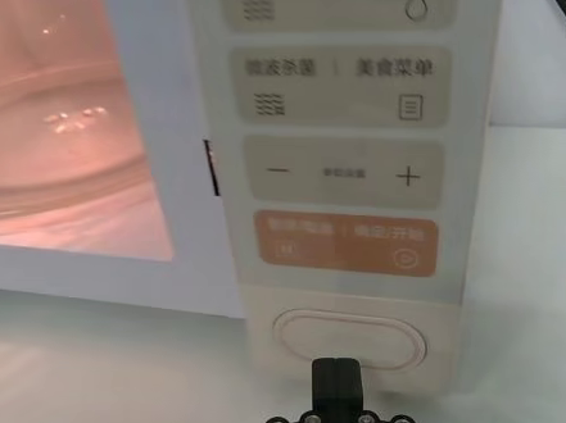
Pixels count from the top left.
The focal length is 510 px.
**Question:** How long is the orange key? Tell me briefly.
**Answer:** Somewhere around 2.3 inches.

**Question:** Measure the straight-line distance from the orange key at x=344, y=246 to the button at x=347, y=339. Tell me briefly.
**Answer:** ~1.7 inches

